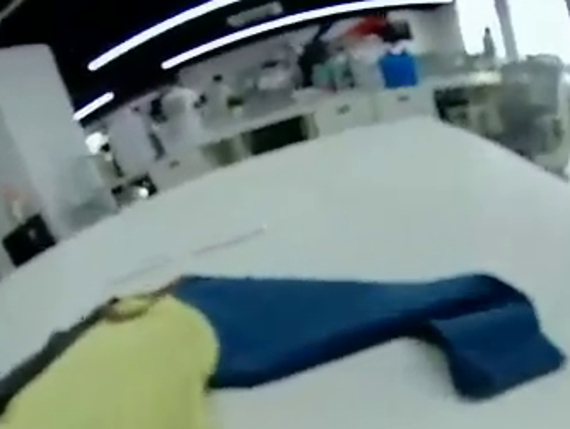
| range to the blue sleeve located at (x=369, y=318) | 0.247 m. |
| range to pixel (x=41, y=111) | 2.615 m. |
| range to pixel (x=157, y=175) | 2.431 m. |
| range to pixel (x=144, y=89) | 5.941 m. |
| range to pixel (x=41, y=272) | 0.906 m. |
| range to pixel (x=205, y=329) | 0.308 m. |
